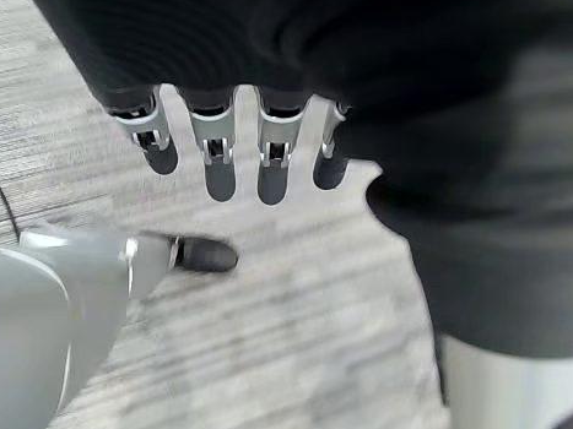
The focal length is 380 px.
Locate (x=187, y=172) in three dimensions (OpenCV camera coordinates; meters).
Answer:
(-0.162, -0.068, 0.622)

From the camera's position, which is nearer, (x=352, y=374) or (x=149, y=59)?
(x=149, y=59)

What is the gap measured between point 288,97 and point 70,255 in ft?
0.555

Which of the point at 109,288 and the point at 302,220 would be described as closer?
the point at 109,288

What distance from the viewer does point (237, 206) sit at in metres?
0.640

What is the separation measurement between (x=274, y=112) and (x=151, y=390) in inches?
23.41

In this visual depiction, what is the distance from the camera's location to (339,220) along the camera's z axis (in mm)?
683

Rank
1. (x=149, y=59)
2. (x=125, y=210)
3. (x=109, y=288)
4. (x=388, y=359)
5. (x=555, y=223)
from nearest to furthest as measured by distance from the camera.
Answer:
(x=555, y=223)
(x=149, y=59)
(x=109, y=288)
(x=125, y=210)
(x=388, y=359)

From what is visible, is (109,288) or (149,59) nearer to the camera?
(149,59)

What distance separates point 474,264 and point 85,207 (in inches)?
24.51

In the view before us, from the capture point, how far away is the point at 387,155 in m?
0.064

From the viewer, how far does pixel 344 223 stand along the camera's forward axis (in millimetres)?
686

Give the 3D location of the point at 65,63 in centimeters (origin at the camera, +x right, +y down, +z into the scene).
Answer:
(-33.8, -23.1, 58.3)

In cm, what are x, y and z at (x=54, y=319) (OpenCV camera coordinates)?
(-10.1, 4.6, 15.7)

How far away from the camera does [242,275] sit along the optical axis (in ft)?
2.091

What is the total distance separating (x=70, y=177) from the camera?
57.8 centimetres

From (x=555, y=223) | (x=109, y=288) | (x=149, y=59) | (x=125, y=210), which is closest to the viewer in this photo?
(x=555, y=223)

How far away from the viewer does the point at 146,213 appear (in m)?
0.603

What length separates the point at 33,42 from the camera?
0.573m

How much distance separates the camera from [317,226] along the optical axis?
0.673 m

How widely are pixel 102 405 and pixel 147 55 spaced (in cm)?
65.3

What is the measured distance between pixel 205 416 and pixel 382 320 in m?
0.351
